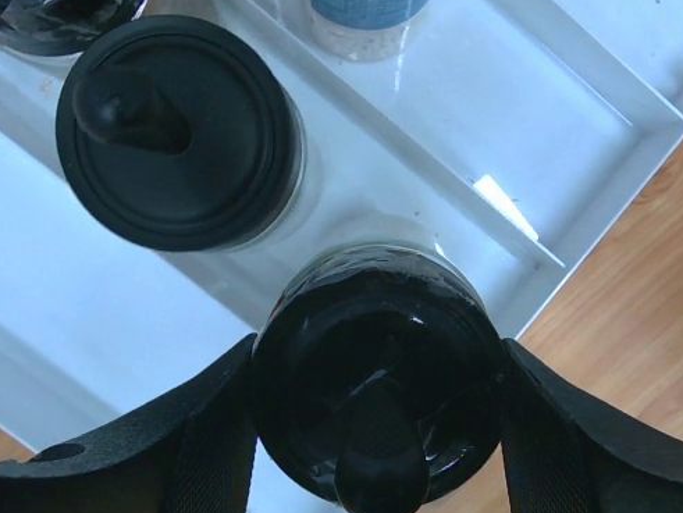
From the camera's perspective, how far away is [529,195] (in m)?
0.25

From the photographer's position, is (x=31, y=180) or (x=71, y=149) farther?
(x=31, y=180)

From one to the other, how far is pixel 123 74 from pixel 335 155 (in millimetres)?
149

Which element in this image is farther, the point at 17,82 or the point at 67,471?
the point at 17,82

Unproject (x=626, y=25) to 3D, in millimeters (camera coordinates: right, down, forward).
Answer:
(133, -108, 246)

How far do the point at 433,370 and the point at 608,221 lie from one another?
0.14 m

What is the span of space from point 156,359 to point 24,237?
8.2 centimetres

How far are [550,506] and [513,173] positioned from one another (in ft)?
0.61

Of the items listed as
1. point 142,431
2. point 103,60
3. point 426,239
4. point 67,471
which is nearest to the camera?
point 67,471

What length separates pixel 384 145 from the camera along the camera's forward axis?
9.92 inches

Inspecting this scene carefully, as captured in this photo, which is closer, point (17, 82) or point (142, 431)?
point (142, 431)

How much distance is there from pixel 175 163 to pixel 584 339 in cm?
21.0

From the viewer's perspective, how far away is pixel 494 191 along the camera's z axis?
25.3 centimetres

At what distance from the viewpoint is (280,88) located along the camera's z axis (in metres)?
0.15

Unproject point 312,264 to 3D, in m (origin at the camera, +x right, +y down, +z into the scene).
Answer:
(-0.007, 0.002, 0.145)

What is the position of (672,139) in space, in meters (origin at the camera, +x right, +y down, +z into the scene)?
(0.139, -0.049, 0.218)

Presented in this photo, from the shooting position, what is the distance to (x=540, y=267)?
0.24m

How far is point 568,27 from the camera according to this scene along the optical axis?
0.743 ft

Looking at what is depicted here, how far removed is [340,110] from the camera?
252mm

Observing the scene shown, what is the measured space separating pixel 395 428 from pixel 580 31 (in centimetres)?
19.8

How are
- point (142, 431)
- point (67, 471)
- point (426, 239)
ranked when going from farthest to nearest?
point (426, 239)
point (142, 431)
point (67, 471)

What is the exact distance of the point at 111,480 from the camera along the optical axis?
0.210 feet

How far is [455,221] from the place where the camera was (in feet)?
0.83
